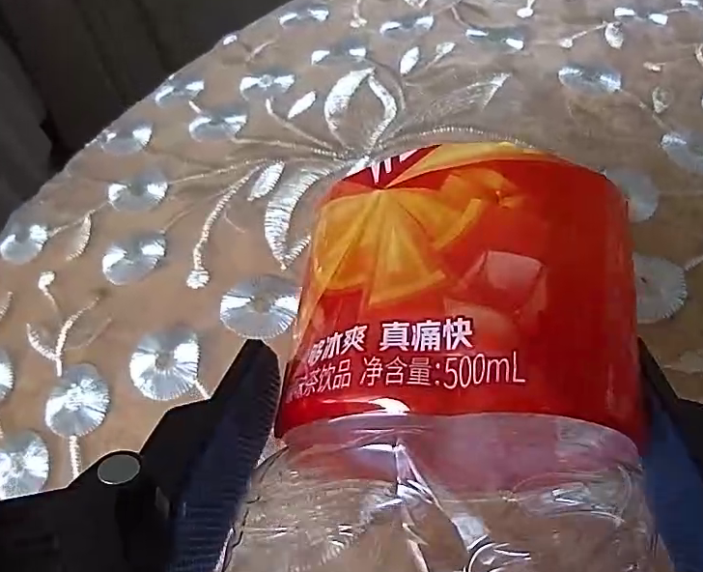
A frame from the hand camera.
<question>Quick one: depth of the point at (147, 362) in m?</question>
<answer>0.170 meters.</answer>
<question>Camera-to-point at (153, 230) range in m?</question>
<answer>0.202 meters.</answer>
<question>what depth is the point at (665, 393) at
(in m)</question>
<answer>0.089 meters.</answer>
